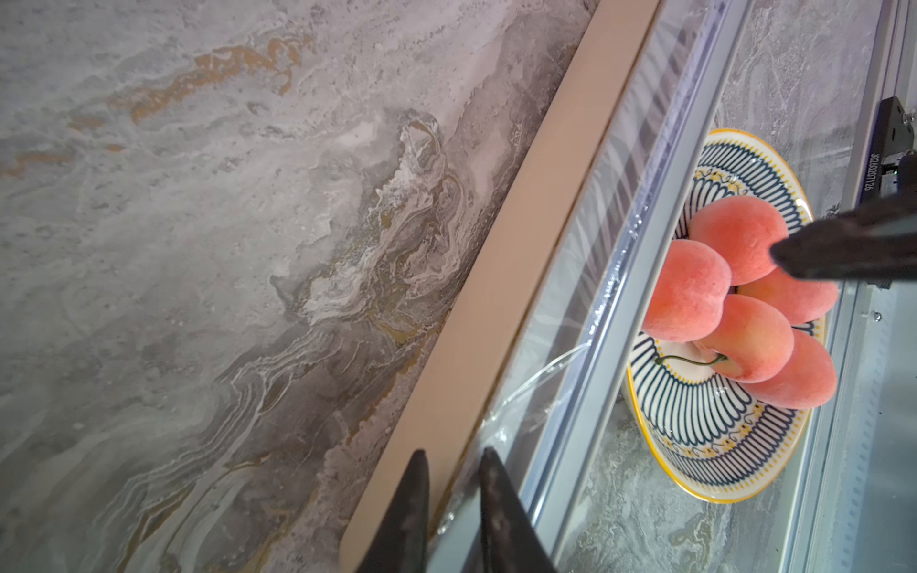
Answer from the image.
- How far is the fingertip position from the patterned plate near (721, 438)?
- Around 22.5 centimeters to the patterned plate near (721, 438).
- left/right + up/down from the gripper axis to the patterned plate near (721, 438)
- Shift 18.2 centimeters right and 10.0 centimeters down.
